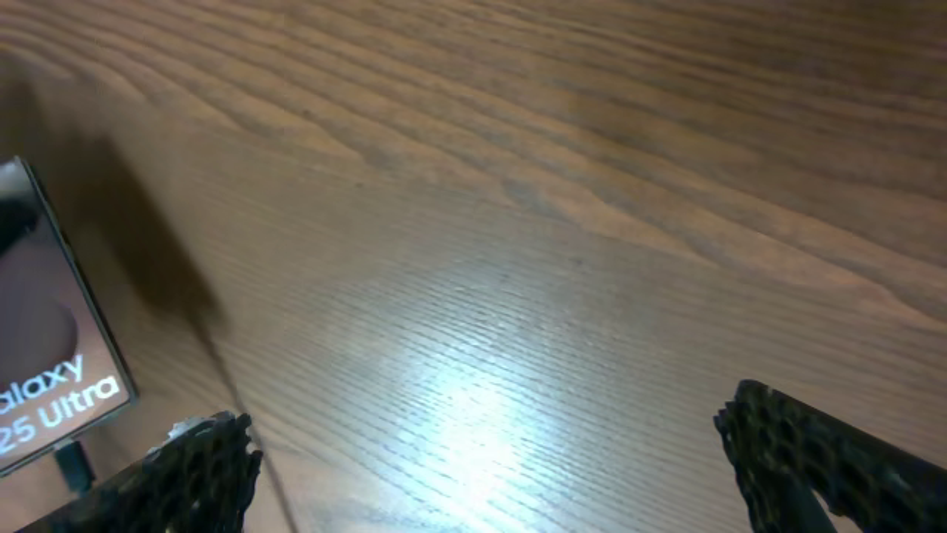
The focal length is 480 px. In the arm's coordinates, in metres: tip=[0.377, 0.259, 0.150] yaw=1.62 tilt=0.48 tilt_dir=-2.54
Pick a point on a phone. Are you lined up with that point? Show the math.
Phone: pixel (67, 387)
Going straight down, the gripper lands at: (552, 325)
Error right in the picture ≈ -0.250 m
Error up in the picture ≈ -0.035 m
Picture right, in the arm's axes = (cos(yaw), sin(yaw)) = (cos(1.62), sin(1.62)) = (-0.049, 0.999)
Picture up, in the arm's axes = (-sin(yaw), cos(yaw)) = (-0.999, -0.049)
Move = error right × picture right + error up × picture up = -0.250 × (-0.049, 0.999) + (-0.035) × (-0.999, -0.049) = (0.047, -0.248) m
New position = tip + move = (0.377, 0.259) + (0.047, -0.248) = (0.424, 0.011) m
Distance to move = √(0.047² + (-0.248)²) = 0.252 m
Lined up (within 0.02 m)? 0.252 ≥ 0.02, so no
